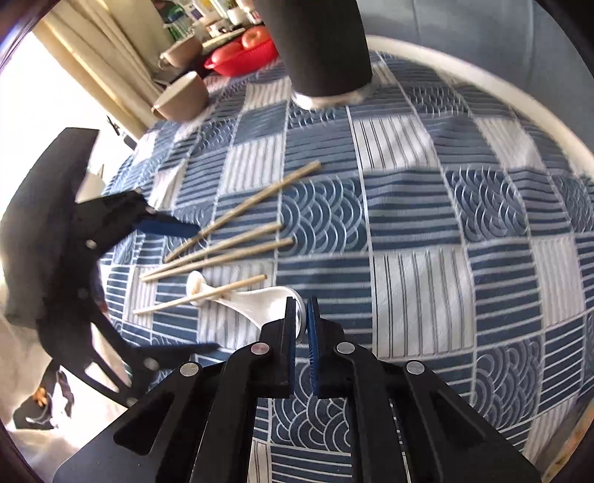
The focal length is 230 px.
The depth of the surface at [406, 185] is 16.8 centimeters.
Measured point to point, the surface at [406, 185] and the surface at [266, 227] are 12.3 centimeters apart.
The range from the camera to the surface at [377, 126] is 20.0 centimeters.
